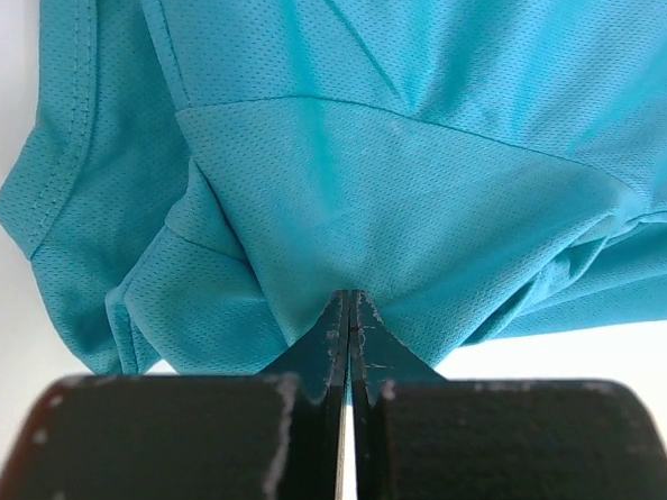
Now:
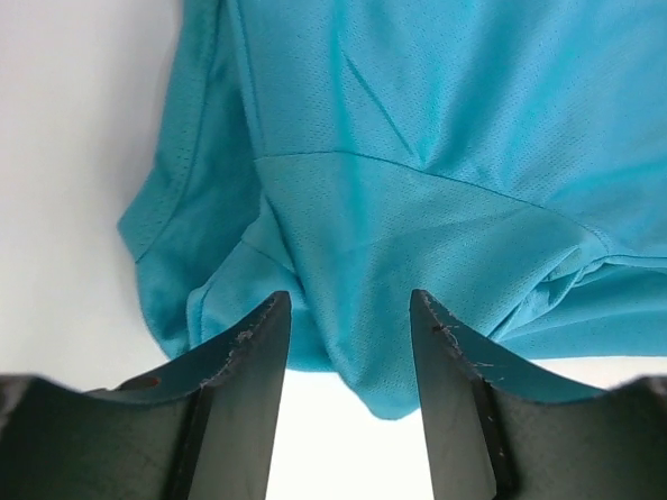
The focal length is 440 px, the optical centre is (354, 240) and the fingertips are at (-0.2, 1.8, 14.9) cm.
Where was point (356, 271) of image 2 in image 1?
[327, 251]
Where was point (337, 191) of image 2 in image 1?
[295, 151]
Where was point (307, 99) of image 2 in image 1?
[242, 20]
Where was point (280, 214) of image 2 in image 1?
[216, 187]
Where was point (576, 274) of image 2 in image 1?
[604, 239]
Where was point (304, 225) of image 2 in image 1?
[252, 198]
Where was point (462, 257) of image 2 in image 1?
[461, 228]
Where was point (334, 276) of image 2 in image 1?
[296, 260]
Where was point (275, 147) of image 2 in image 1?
[202, 94]
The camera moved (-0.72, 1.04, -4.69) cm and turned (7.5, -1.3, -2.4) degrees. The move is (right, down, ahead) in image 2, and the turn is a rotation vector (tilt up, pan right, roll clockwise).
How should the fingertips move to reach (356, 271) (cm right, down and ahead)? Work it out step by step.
Same point in image 1: (327, 251)
Lens distortion: small
Without the rotation = (327, 251) rotated by (-7.5, 1.3, 2.4) degrees = (335, 308)
Shift in y = 308 - 271 = 37 px
Pixels from centre = 308 - 240 = 68 px
Depth = (focal length * move down - pixels from centre * move ahead) / shift = (440 * 1.04 - 68 * (-4.69)) / 37 = (457.6 - (-318.92)) / 37 = 776.52 / 37 = 21.0 cm
Right of the camera = (x - centre x) * depth / focal length = (356 - 354) * 21.0 / 440 = 0.1 cm
Down from the camera = (y - centre y) * depth / focal length = (271 - 240) * 21.0 / 440 = 1.5 cm
From the fingertips = (right, down, depth) - fingertips = (0.1, 1.5, 21.0) - (-0.2, 1.8, 14.9) = (0.3, -0.3, 6.1) cm
Between the fingers? no
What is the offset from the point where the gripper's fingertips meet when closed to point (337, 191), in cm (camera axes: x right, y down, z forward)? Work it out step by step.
Same point in image 1: (295, 151)
Lens distortion: small
Without the rotation = (295, 151) rotated by (-7.5, 1.3, 2.4) degrees = (309, 208)
Shift in x = 309 - 337 = -28 px
Pixels from centre = 309 - 354 = -45 px
Depth = (focal length * move right - pixels from centre * move ahead) / shift = (440 * (-0.72) - (-45) * (-4.69)) / (-28) = (-316.8 - 211.05) / (-28) = -527.85 / (-28) = 18.9 cm
Right of the camera = (x - centre x) * depth / focal length = (337 - 354) * 18.9 / 440 = -0.7 cm
Down from the camera = (y - centre y) * depth / focal length = (191 - 240) * 18.9 / 440 = -2.1 cm
From the fingertips = (right, down, depth) - fingertips = (-0.7, -2.1, 18.9) - (-0.2, 1.8, 14.9) = (-0.5, -3.9, 4.0) cm
Between the fingers? no
